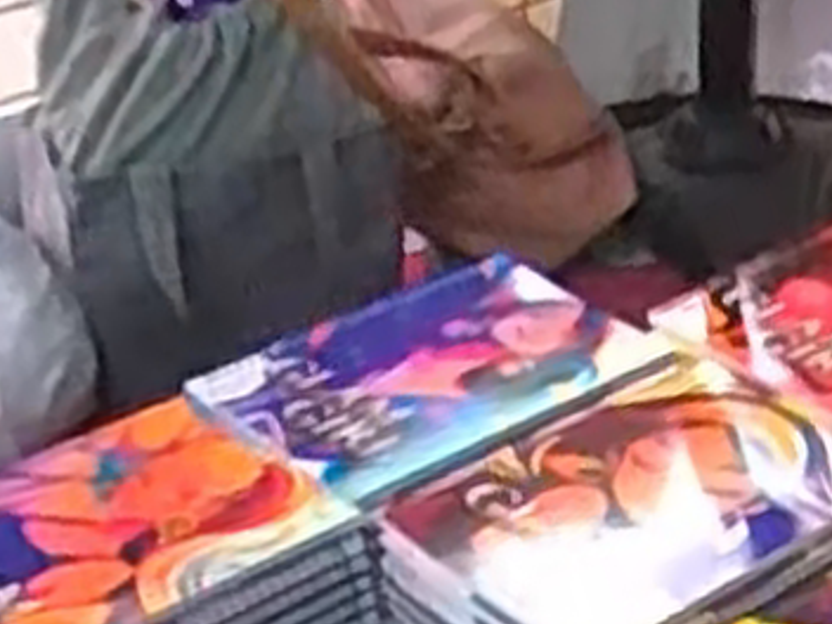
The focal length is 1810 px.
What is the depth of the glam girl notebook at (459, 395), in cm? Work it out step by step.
Edge pixels: (186, 389), (670, 346)
Real size ~ 24.9 cm
Size in pixels = sqrt((670 - 186)**2 + (389 - 346)**2) = 486 px
Depth = focal length * real size / size in pixels = 1810 * 24.9 / 486 = 92.7 cm
